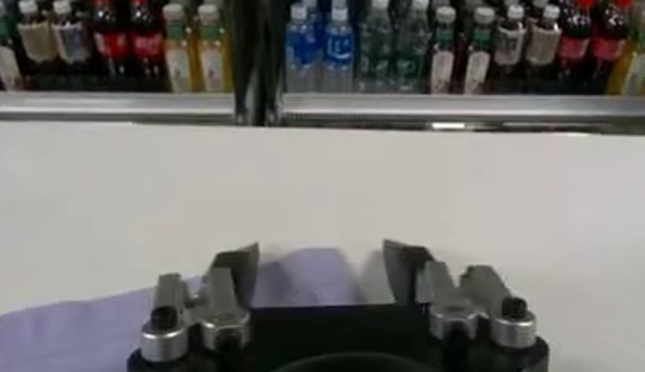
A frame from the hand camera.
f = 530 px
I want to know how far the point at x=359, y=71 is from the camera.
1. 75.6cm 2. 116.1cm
2
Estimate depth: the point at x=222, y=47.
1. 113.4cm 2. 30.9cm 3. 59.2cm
1
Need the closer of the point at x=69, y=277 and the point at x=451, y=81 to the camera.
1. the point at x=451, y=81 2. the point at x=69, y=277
2
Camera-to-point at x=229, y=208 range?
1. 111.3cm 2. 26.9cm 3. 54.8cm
2
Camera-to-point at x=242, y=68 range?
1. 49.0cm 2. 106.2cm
2
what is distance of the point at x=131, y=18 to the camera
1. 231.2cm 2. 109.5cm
2
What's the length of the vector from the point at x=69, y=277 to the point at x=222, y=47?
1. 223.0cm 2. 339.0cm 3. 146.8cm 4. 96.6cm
4
